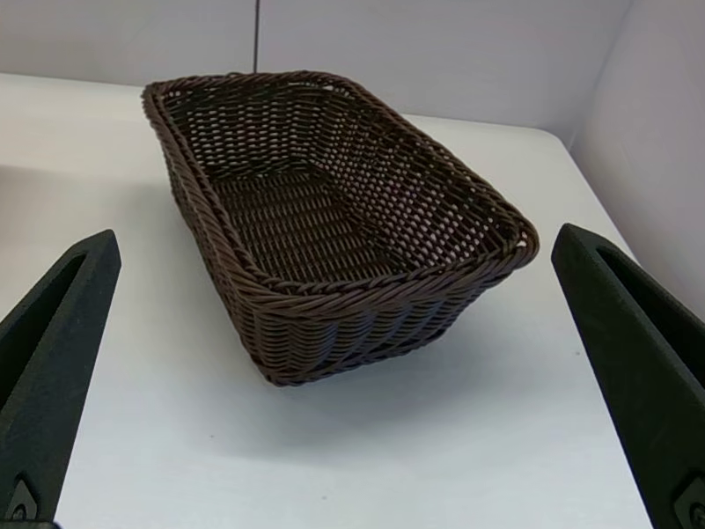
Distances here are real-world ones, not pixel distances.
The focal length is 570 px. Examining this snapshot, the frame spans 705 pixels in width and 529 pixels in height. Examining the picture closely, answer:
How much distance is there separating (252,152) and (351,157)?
8.9cm

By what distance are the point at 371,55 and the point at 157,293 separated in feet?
1.267

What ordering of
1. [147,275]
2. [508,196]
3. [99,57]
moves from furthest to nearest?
[99,57] > [508,196] > [147,275]

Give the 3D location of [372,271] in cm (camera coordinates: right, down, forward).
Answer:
(1.3, 0.5, 42.1)

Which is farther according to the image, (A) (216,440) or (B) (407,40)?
(B) (407,40)

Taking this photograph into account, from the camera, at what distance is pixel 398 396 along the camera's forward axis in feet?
1.138

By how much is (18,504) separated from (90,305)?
0.038 m

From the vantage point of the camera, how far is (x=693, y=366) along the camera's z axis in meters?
0.097

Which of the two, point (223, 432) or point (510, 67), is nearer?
point (223, 432)

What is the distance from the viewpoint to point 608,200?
2.018 ft

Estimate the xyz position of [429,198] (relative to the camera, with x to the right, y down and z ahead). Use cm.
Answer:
(5.2, -4.6, 40.9)

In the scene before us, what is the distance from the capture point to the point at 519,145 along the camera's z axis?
0.656m

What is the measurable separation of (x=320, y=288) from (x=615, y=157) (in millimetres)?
452

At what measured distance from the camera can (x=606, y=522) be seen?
30.3cm

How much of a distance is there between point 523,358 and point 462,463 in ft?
0.328

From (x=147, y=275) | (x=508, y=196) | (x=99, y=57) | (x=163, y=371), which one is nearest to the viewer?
(x=163, y=371)

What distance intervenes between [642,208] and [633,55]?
159 millimetres

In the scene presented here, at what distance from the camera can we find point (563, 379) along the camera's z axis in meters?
0.379

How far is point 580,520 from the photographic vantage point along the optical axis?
0.987 feet

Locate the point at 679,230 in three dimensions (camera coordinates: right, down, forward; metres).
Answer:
(0.269, -0.028, 0.508)

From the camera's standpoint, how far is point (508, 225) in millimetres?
351

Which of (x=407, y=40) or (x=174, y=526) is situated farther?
(x=407, y=40)

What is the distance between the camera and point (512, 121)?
27.16 inches
